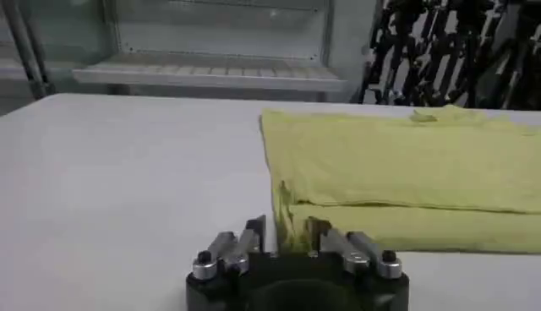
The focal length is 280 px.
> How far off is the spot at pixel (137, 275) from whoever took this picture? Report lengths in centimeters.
Roughly 18.5 cm.
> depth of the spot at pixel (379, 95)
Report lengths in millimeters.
Roughly 1140 mm.
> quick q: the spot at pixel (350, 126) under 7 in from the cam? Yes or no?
No.
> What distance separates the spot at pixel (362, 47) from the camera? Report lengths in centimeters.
Roughly 86.7 cm.
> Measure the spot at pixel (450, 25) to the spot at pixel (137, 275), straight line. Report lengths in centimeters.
Roughly 140.5 cm.
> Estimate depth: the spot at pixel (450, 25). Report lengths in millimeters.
Roughly 1136 mm.
